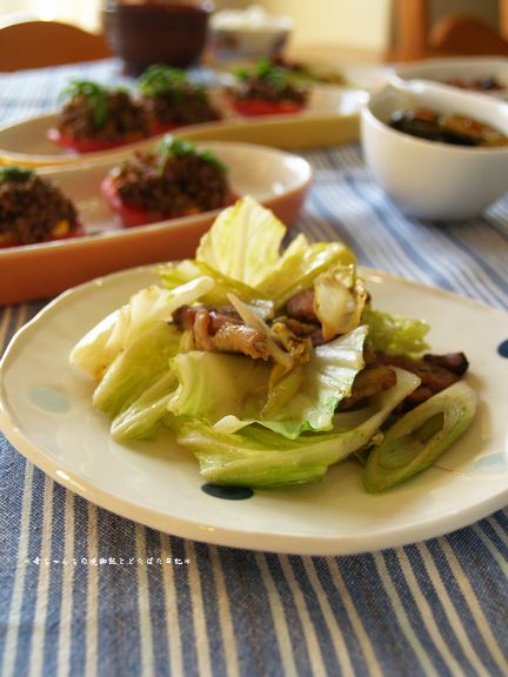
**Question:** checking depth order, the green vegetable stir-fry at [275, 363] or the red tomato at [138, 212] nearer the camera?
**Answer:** the green vegetable stir-fry

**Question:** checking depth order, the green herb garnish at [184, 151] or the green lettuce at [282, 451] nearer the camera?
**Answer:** the green lettuce

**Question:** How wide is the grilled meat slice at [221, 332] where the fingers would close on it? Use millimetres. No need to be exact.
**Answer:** around 21 mm

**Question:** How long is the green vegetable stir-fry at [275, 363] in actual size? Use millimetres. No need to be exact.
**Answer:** around 165 mm

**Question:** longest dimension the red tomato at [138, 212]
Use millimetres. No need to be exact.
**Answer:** around 77 mm

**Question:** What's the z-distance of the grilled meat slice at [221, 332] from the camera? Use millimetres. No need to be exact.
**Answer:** around 516 mm

